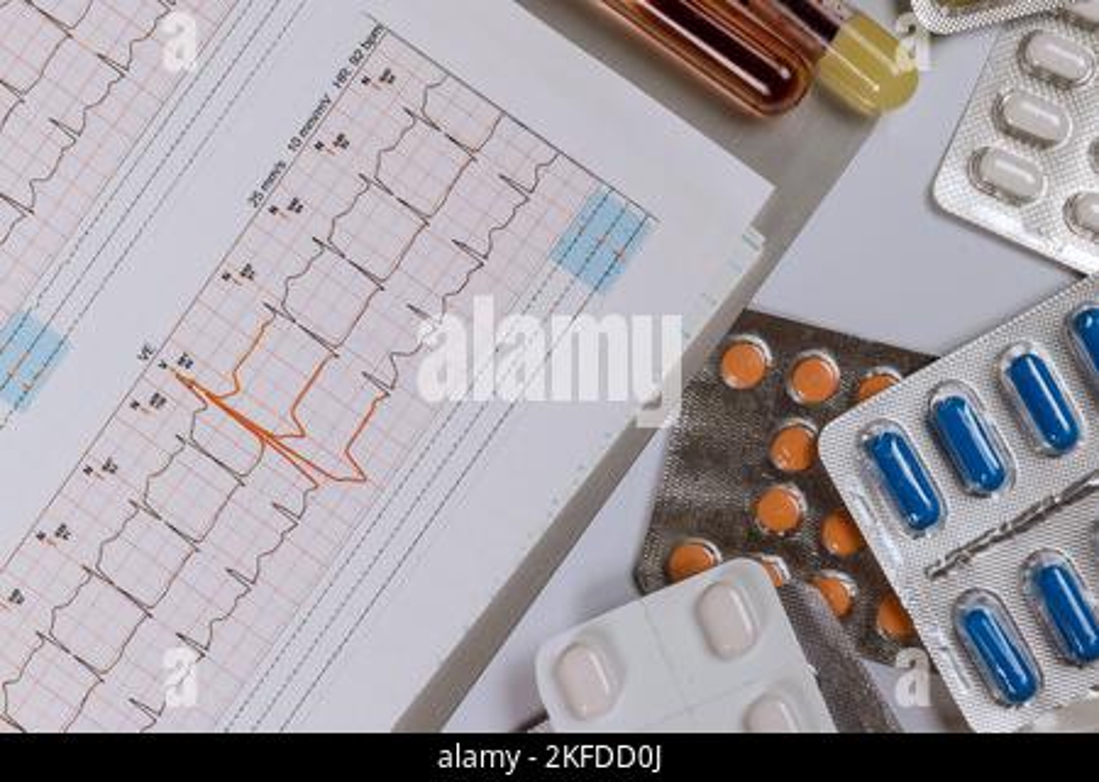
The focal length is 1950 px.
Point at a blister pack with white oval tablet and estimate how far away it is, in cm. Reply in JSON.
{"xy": [687, 663], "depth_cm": 32.1}
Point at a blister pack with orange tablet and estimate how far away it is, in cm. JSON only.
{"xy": [777, 472], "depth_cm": 33.1}
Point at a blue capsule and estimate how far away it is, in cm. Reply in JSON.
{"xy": [997, 648], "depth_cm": 32.3}
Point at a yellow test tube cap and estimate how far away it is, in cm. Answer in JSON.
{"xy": [868, 67], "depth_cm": 32.3}
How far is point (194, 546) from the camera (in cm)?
32.0
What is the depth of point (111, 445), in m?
0.318
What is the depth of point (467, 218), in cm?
32.3
